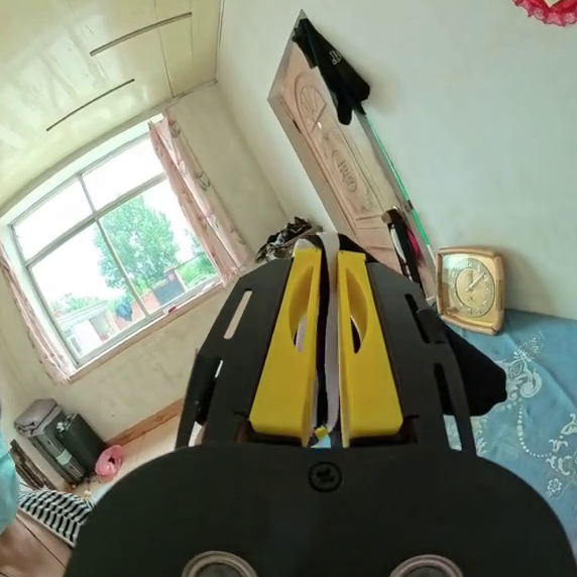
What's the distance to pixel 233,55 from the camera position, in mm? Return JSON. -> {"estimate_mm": 1984}
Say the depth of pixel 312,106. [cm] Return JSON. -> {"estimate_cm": 150.8}
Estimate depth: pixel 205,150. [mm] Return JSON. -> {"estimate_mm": 2876}
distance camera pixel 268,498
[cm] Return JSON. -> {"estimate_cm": 4.6}
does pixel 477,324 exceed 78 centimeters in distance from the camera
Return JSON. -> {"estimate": true}
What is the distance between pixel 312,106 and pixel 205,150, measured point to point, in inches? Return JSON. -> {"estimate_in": 70.6}
